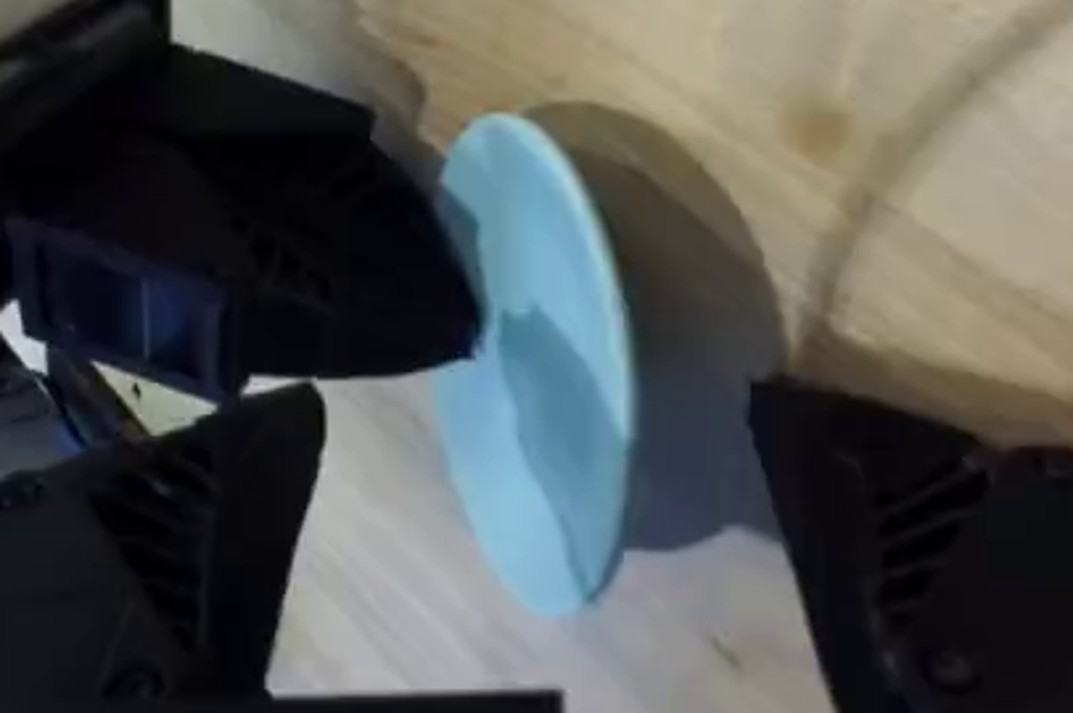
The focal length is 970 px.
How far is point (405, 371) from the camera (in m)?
0.239
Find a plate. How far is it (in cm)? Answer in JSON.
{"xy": [545, 394], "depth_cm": 22.3}
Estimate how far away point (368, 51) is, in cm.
26.9
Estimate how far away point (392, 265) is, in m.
0.240
